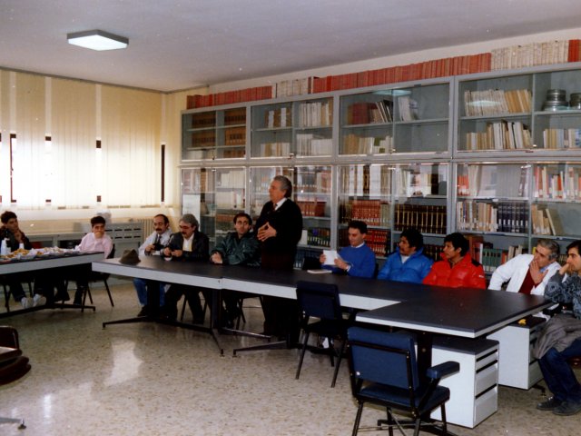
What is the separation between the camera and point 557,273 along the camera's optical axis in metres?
4.49

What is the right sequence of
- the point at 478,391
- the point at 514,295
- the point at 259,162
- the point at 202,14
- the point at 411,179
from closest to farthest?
the point at 478,391 → the point at 514,295 → the point at 202,14 → the point at 411,179 → the point at 259,162

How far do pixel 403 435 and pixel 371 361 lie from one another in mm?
636

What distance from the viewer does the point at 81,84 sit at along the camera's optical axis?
9133 millimetres

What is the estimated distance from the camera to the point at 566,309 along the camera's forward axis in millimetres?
4434

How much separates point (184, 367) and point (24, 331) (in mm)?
2149

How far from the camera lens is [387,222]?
714 cm

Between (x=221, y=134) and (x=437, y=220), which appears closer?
(x=437, y=220)

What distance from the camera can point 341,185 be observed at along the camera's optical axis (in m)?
7.54

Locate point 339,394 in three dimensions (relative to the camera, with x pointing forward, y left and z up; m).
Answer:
(4.46, -0.35, -1.28)

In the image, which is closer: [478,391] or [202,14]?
[478,391]

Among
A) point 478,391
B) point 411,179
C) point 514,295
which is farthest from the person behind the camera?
point 411,179

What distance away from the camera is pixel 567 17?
5.71 m

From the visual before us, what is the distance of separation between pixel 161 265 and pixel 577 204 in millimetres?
4021

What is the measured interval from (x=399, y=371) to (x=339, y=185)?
185 inches

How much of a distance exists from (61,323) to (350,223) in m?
3.31

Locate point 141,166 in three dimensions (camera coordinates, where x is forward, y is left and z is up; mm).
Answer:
(9977, 2418, 831)

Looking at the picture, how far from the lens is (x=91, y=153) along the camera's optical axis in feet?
30.4

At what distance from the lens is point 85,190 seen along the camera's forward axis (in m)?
9.20

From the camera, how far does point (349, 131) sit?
7.48 m

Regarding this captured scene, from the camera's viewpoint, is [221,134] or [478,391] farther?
[221,134]

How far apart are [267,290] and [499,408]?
192cm

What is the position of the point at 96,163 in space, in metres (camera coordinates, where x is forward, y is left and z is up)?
(9.35, 2.94, 0.83)
